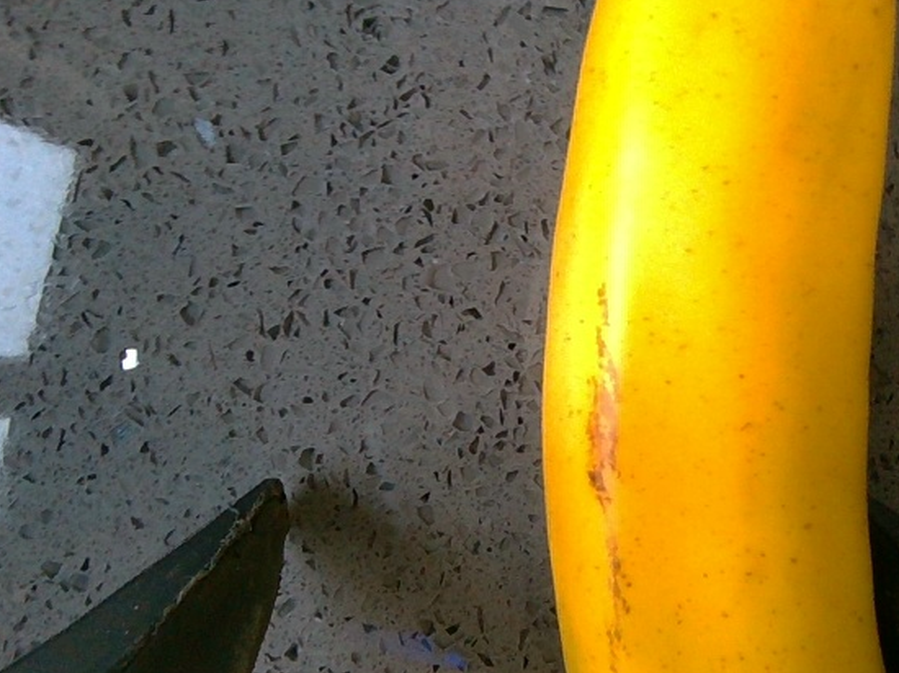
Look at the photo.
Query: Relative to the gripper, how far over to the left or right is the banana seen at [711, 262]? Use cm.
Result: 1.5 to the right
